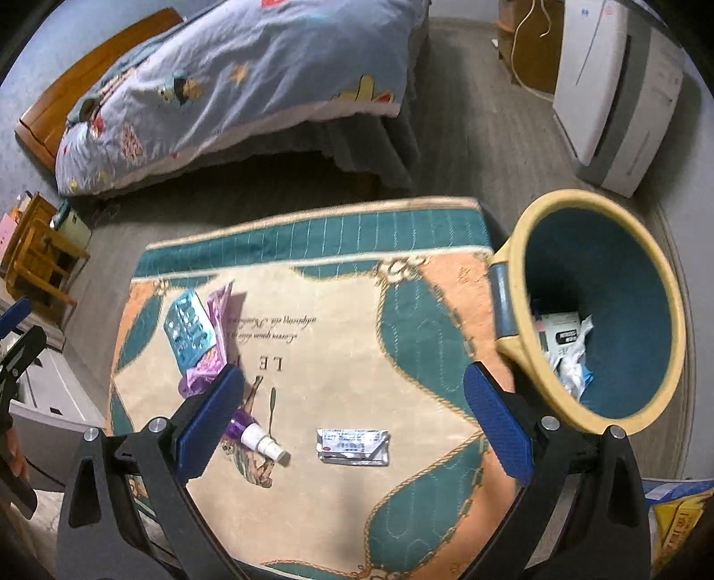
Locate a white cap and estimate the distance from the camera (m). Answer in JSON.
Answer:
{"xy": [260, 440], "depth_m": 0.198}

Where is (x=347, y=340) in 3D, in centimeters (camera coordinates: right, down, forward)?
(-0.5, 4.3, 24.1)

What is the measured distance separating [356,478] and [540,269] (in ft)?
1.105

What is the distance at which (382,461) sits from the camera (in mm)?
189

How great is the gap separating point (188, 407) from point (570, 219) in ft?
1.207

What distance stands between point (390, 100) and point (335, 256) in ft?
0.723

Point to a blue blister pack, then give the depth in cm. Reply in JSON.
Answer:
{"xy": [187, 328], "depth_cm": 27.1}

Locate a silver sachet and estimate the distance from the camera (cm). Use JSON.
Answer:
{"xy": [352, 445], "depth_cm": 19.5}

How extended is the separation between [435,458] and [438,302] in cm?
13.4

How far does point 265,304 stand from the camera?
0.275 meters

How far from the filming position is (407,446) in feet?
0.628

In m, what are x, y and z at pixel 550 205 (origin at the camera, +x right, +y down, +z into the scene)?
(0.204, -0.091, 0.220)

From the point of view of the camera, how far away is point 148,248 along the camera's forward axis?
1.206ft

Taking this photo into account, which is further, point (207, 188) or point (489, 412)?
point (207, 188)

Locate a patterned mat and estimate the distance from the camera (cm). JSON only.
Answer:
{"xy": [339, 321], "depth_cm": 25.0}

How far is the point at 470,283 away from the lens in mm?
233

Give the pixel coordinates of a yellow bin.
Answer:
[593, 308]

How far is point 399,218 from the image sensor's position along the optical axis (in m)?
0.280

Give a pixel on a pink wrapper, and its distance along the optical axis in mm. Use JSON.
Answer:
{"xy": [217, 329], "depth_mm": 256}

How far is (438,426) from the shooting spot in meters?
0.192

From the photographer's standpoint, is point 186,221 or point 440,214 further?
point 186,221

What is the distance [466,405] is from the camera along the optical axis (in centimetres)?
19.4

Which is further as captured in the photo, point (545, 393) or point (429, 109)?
point (429, 109)
